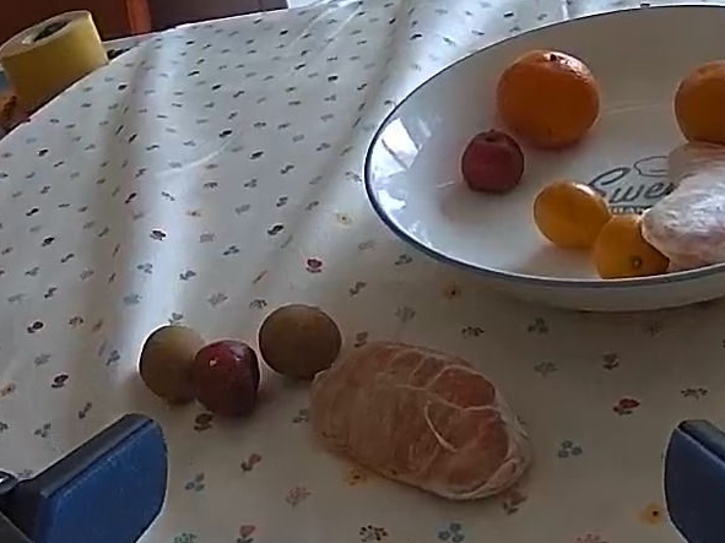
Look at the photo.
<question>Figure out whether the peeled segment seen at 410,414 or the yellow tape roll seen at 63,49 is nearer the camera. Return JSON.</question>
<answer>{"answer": "peeled segment"}</answer>
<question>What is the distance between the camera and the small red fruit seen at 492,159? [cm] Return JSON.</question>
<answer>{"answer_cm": 36.8}</answer>
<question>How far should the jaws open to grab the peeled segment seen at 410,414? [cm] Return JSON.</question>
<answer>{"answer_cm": 3.9}</answer>
